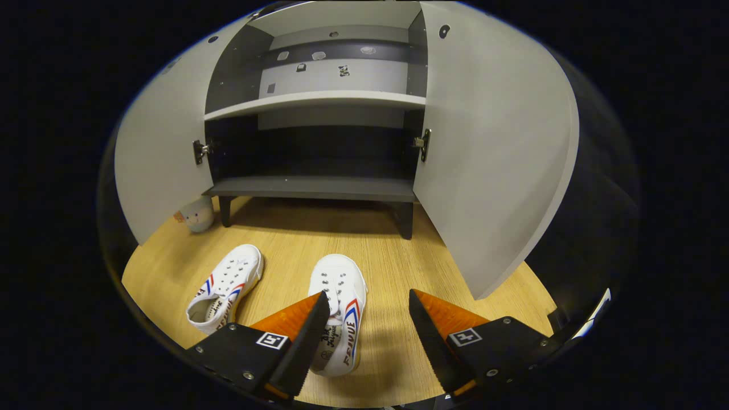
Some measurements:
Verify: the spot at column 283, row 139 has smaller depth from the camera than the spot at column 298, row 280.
nope
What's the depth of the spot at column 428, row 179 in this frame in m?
0.276 meters
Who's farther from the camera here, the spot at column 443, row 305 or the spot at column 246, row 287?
the spot at column 246, row 287
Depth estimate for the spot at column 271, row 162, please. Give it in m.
0.505 meters
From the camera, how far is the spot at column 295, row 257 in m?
0.342 meters
